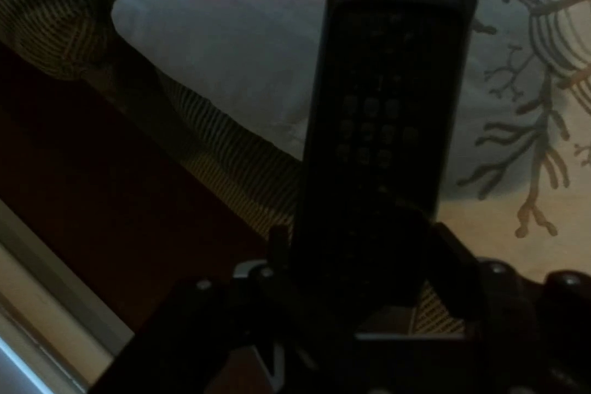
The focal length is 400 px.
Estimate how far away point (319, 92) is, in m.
0.147
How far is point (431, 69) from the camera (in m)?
0.140
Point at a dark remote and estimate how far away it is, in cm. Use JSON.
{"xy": [393, 50], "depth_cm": 14.0}
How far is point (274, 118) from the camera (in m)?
0.216
